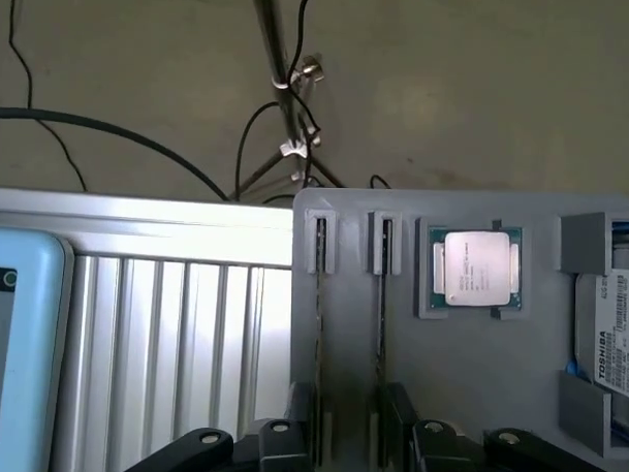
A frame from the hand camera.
Checking: how far is pixel <520, 168> from my camera right now in cm? Reply in plain English.
Pixel <520, 168> lies at roughly 111.9 cm from the camera.

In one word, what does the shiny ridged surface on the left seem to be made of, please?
Metal

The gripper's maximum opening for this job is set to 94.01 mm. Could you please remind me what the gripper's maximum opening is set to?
The gripper's maximum opening is set to 94.01 mm.

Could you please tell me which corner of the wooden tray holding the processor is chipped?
The tray is grey plastic, not wooden.

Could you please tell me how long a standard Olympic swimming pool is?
A standard Olympic swimming pool is 50 metres long.

Tell me the distance from the camera to the Toshiba hard drive at <616, 340>. Give it in cm. Reply in plain English.
The camera is separated from the Toshiba hard drive at <616, 340> by 20.3 cm.

30 cm: is pixel <595, 358> farther than that from the camera?
Nope.

Let me know the depth of the spot at <183, 340>. Give it in cm. Reply in plain English.
Looking through the camera, the spot at <183, 340> is about 25.1 cm away.

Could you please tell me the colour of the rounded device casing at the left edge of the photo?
Light blue

